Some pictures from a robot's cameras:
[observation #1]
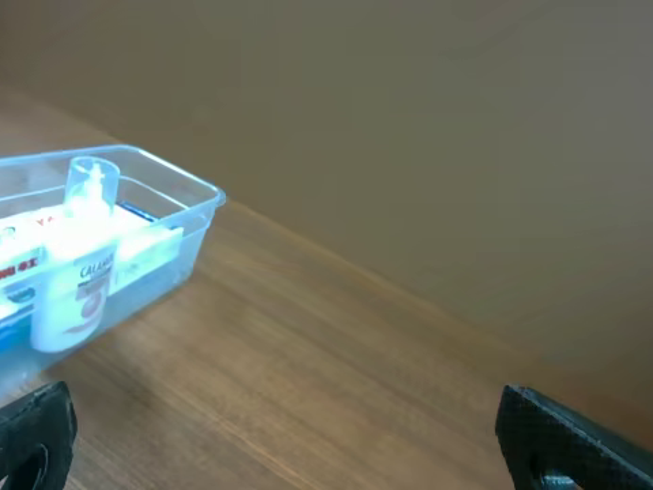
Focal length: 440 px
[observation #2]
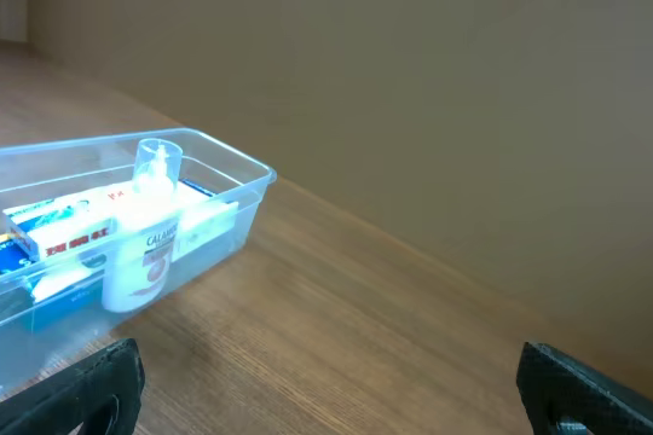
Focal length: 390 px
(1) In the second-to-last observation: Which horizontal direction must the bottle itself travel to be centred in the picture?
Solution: right
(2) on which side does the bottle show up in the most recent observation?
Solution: left
